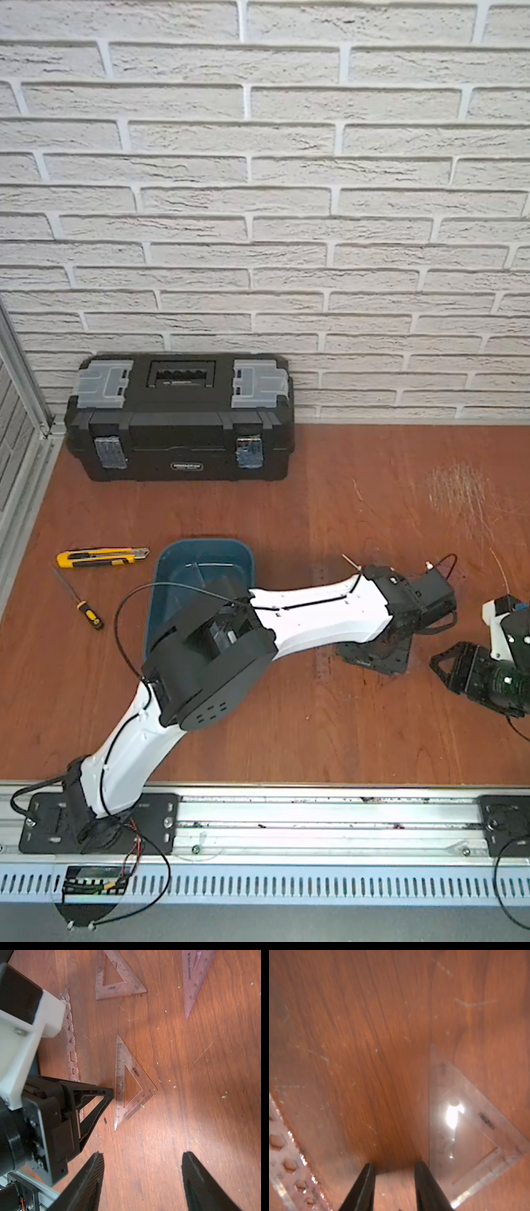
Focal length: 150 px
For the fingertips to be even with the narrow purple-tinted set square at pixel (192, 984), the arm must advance 91 mm.
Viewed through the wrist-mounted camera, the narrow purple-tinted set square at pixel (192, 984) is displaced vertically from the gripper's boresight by 100 mm up.
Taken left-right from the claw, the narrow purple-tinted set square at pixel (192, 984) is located 42 mm right.
